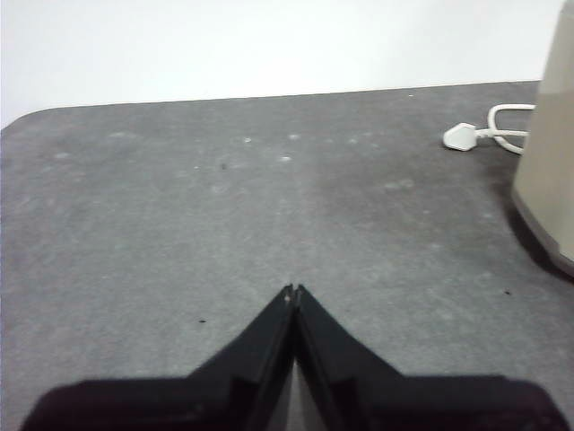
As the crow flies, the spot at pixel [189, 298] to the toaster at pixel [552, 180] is 0.28 m.
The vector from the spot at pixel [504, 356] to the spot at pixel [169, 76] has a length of 0.64 m.
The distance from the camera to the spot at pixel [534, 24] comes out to 0.72 m.
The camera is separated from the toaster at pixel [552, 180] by 0.31 m.
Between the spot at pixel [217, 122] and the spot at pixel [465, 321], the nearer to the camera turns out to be the spot at pixel [465, 321].
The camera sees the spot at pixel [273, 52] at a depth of 0.69 m.
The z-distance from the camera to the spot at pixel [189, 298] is 0.30 m.
